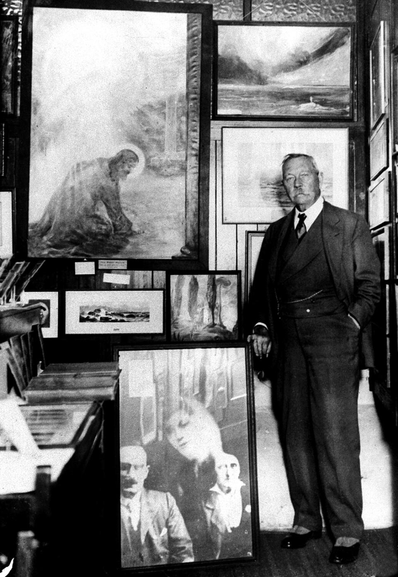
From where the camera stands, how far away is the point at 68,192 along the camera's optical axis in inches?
106

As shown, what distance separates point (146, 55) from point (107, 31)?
0.80 ft

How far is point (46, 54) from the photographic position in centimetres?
267

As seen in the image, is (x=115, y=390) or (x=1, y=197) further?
(x=1, y=197)

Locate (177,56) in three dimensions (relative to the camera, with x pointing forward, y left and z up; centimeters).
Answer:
(271, 12, 126)

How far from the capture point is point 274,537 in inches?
106

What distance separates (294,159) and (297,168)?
58mm

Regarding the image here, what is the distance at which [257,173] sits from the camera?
2.80 meters

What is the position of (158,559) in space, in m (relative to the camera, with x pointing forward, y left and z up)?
(2.45, 0.20, -1.33)

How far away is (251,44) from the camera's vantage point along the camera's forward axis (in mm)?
2787

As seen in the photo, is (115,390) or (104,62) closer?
(115,390)

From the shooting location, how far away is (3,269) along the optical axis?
262cm

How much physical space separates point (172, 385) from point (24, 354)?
0.85 meters

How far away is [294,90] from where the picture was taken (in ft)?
9.16

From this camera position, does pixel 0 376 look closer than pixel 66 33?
Yes

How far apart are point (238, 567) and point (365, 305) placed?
1.43m

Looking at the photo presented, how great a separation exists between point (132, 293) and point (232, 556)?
1.43 m

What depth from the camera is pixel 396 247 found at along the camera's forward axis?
7.93 feet

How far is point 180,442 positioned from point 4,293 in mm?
1155

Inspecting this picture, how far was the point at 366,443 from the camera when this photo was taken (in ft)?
9.15

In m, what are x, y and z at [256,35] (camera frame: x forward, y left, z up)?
(2.78, -0.32, 1.41)
